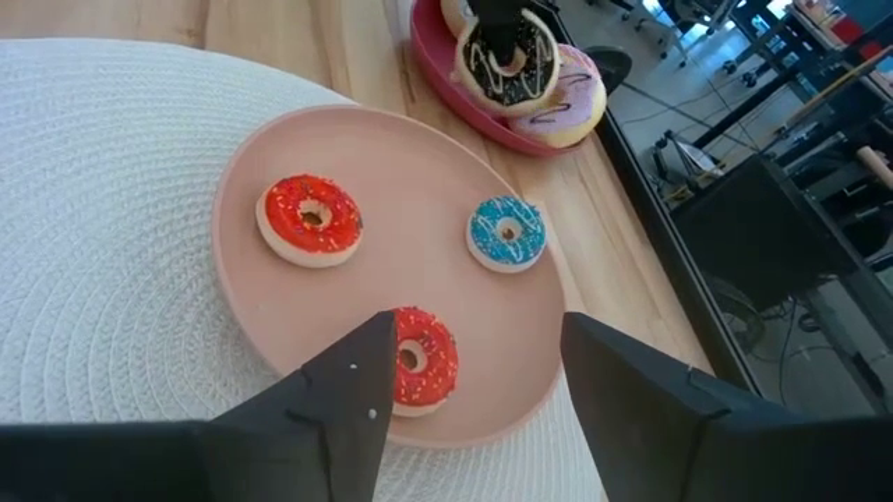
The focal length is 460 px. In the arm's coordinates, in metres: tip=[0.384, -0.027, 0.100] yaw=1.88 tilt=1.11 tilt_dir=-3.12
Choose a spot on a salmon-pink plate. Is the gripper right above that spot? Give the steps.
Salmon-pink plate: pixel (251, 301)
Where the gripper would land: (337, 447)
Error right in the picture: about -0.048 m
Error up in the picture: about 0.048 m
Picture right, in the arm's axes = (cos(yaw), sin(yaw)) = (cos(1.88), sin(1.88)) = (-0.304, 0.953)
Picture up, in the arm's axes = (-sin(yaw), cos(yaw)) = (-0.953, -0.304)
Move = error right * picture right + error up * picture up = -0.048 * (-0.304, 0.953) + 0.048 * (-0.953, -0.304) = (-0.031, -0.060) m
Target = tip + move = (0.384, -0.027) + (-0.031, -0.060) = (0.353, -0.087) m
Distance to move = sqrt((-0.031)^2 + (-0.060)^2) = 0.068 m
Lined up (within 0.02 m)? 0.068 >= 0.02, so no
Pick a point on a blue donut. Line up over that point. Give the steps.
Blue donut: pixel (505, 233)
Where the gripper would land: (337, 447)
Error right in the picture: about 0.076 m
Error up in the picture: about 0.127 m
Picture right, in the arm's axes = (cos(yaw), sin(yaw)) = (cos(1.88), sin(1.88)) = (-0.304, 0.953)
Picture up, in the arm's axes = (-sin(yaw), cos(yaw)) = (-0.953, -0.304)
Move = error right * picture right + error up * picture up = 0.076 * (-0.304, 0.953) + 0.127 * (-0.953, -0.304) = (-0.144, 0.034) m
Target = tip + move = (0.384, -0.027) + (-0.144, 0.034) = (0.240, 0.007) m
Distance to move = sqrt((-0.144)^2 + 0.034^2) = 0.148 m
Lined up before moving (within 0.02 m)? 0.148 >= 0.02, so no
